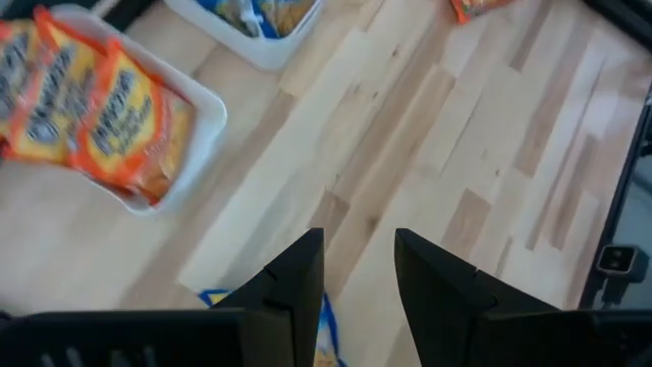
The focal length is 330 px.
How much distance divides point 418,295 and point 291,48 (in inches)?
15.86

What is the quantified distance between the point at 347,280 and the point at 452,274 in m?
0.354

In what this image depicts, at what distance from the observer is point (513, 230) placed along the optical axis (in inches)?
18.75

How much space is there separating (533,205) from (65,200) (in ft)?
2.012

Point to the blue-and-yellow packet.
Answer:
(324, 326)

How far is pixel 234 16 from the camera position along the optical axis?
1.260 ft

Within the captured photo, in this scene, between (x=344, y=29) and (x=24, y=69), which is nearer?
(x=24, y=69)

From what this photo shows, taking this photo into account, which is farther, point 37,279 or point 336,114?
point 336,114

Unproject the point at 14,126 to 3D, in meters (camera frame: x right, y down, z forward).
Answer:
(-0.270, -0.052, 0.281)

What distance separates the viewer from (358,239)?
42.7cm

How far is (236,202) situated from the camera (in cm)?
40.4

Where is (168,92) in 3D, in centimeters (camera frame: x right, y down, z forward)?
(-16.9, -10.0, 34.5)

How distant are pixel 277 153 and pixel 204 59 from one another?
0.157 m

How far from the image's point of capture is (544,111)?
536mm

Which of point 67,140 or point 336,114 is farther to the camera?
point 336,114

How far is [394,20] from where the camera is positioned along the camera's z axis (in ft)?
1.673

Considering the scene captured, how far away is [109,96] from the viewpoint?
30.2 cm

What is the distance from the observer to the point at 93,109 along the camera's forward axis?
29.7 cm
